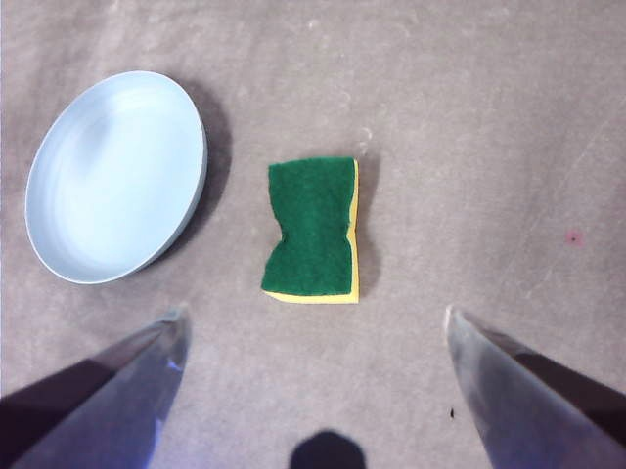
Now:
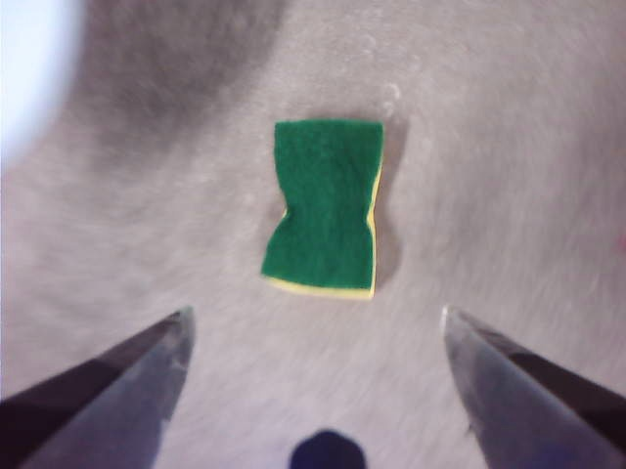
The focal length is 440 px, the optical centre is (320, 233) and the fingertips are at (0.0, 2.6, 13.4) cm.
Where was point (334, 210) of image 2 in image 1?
[317, 230]
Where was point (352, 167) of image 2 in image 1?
[331, 194]
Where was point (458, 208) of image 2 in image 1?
[425, 222]
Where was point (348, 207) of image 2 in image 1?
[329, 227]
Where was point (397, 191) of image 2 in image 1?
[374, 212]
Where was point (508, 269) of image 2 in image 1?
[471, 269]
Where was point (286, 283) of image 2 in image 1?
[281, 294]
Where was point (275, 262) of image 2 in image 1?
[272, 277]
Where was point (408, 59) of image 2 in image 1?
[377, 107]
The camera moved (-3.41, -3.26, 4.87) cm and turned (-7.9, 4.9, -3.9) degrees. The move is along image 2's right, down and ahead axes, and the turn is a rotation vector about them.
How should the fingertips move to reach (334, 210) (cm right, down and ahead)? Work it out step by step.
Same point in image 1: (317, 230)
Lens distortion: small
With the camera's turn undone = (317, 230) rotated by (7.9, -4.9, 3.9) degrees = (281, 167)
Shift in x = 281 − 334 = -53 px
Pixels from centre = 281 − 320 = -39 px
Depth = (focal length × move right − pixels from centre × move ahead) ÷ shift = (440 × (-3.41) − (-39) × 4.87) ÷ (-53) = (-1500.4 − (-189.93)) ÷ (-53) = -1310.47 ÷ (-53) = 24.7 cm
Right of the camera = (x − centre x) × depth ÷ focal length = (334 − 320) × 24.7 ÷ 440 = 0.8 cm
Down from the camera = (y − centre y) × depth ÷ focal length = (210 − 233) × 24.7 ÷ 440 = -1.3 cm
Offset = (right, down, depth) − fingertips = (0.8, -1.3, 24.7) − (0.0, 2.6, 13.4) = (0.8, -3.9, 11.3) cm
Between the fingers? no
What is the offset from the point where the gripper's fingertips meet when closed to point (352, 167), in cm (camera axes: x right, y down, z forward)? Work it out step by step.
Same point in image 1: (331, 194)
Lens distortion: small
With the camera's turn undone = (331, 194) rotated by (7.9, -4.9, 3.9) degrees = (298, 131)
Shift in x = 298 − 352 = -54 px
Pixels from centre = 298 − 320 = -22 px
Depth = (focal length × move right − pixels from centre × move ahead) ÷ shift = (440 × (-3.41) − (-22) × 4.87) ÷ (-54) = (-1500.4 − (-107.14)) ÷ (-54) = -1393.26 ÷ (-54) = 25.8 cm
Right of the camera = (x − centre x) × depth ÷ focal length = (352 − 320) × 25.8 ÷ 440 = 1.9 cm
Down from the camera = (y − centre y) × depth ÷ focal length = (167 − 233) × 25.8 ÷ 440 = -3.9 cm
Offset = (right, down, depth) − fingertips = (1.9, -3.9, 25.8) − (0.0, 2.6, 13.4) = (1.9, -6.5, 12.4) cm
Between the fingers? no
